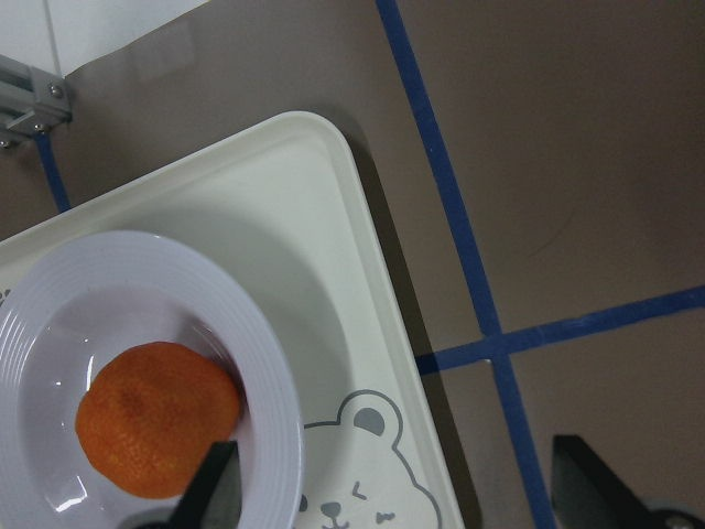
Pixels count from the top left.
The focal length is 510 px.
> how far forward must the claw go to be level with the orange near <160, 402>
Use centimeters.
7.4
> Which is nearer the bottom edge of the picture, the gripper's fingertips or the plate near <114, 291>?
The gripper's fingertips
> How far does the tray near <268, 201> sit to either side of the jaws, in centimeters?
6.0 left
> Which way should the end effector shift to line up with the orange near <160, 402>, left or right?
left
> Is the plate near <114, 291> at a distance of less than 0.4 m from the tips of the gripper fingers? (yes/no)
Yes
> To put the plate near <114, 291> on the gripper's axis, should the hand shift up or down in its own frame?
up
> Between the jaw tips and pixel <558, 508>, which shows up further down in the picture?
Pixel <558, 508>
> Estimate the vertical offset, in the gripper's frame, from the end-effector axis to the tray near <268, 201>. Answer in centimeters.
8.2 up
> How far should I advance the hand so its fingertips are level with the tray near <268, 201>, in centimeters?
12.6
